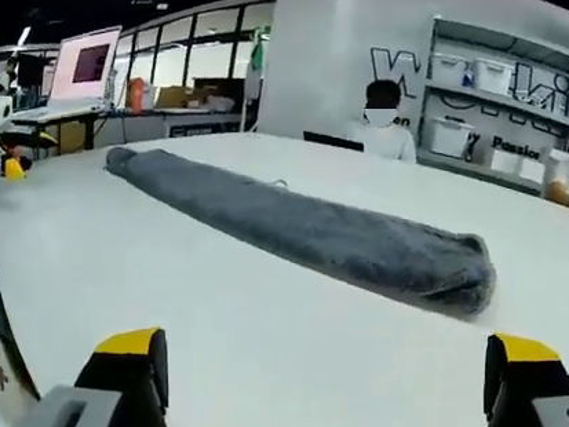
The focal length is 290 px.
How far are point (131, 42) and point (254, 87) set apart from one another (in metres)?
4.23

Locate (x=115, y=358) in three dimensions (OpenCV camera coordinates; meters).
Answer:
(-0.059, 0.049, 0.077)

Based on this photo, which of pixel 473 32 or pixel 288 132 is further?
pixel 288 132

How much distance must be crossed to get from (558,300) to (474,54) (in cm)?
251.9

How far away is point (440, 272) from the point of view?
237mm

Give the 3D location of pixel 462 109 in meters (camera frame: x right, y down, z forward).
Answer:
(1.506, -0.896, 2.034)

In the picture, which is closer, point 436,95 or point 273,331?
point 273,331

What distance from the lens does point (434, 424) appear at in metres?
0.12

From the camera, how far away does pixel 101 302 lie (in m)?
0.21

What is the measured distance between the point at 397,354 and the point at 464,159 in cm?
206.7

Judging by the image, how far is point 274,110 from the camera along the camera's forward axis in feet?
9.38

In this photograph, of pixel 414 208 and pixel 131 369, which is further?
pixel 414 208

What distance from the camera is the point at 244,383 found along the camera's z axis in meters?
0.16

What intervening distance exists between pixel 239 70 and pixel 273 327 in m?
4.05

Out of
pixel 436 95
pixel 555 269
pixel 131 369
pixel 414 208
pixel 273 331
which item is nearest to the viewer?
pixel 131 369

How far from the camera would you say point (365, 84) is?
8.135ft

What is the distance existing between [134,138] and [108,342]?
7.537ft

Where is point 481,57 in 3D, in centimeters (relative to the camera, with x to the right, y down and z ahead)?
(164.0, -134.5, 178.4)

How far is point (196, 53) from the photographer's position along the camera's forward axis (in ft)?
12.99

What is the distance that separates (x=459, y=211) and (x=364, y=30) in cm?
259.3

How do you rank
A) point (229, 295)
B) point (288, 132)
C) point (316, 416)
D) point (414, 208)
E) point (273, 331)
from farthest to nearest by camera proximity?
1. point (288, 132)
2. point (414, 208)
3. point (229, 295)
4. point (273, 331)
5. point (316, 416)

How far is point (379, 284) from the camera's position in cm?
26.2

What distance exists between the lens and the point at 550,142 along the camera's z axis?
5.476 feet
